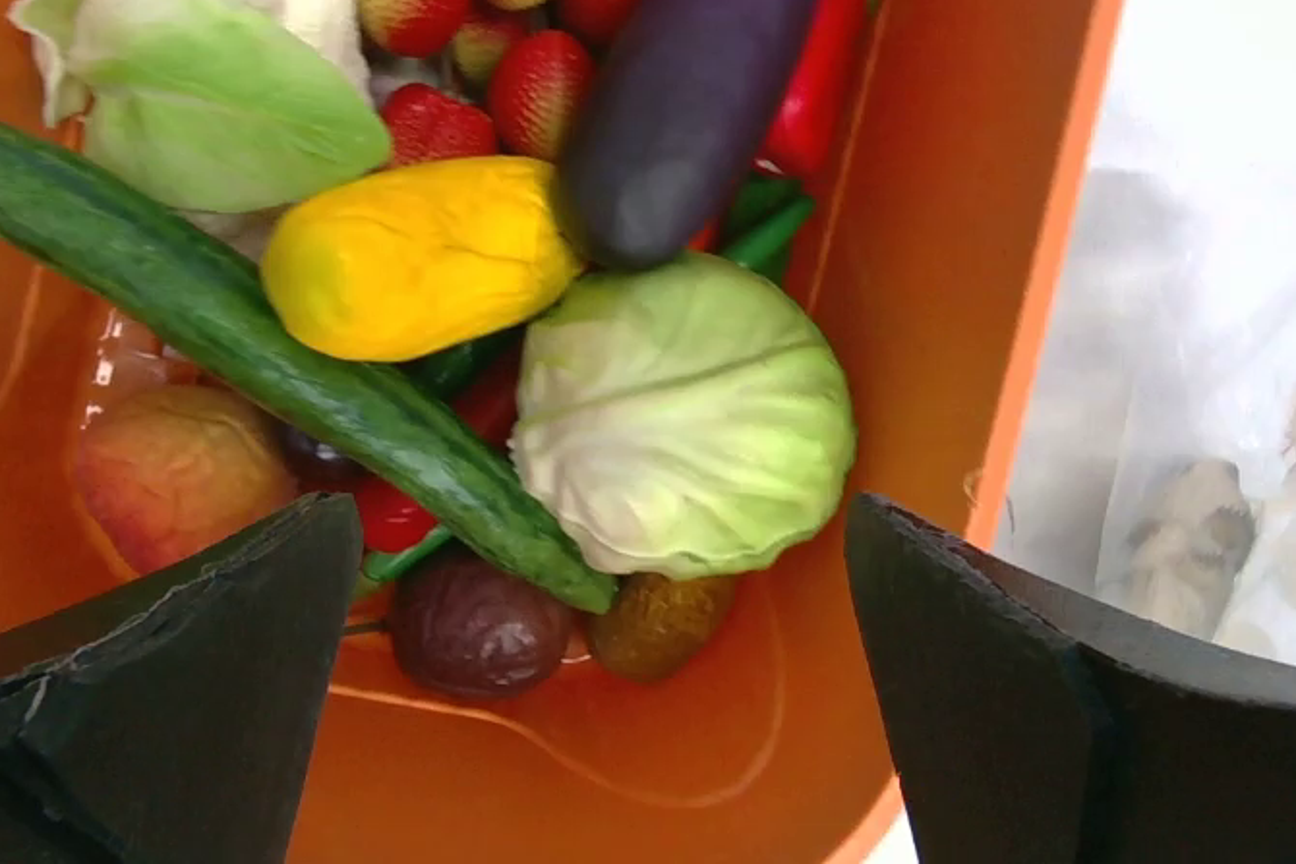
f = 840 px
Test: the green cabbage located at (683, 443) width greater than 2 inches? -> yes
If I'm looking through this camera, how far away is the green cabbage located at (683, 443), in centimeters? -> approximately 21.2 centimeters
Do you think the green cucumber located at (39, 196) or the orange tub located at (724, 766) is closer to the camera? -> the green cucumber
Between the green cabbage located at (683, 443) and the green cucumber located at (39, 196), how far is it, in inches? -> approximately 6.3 inches
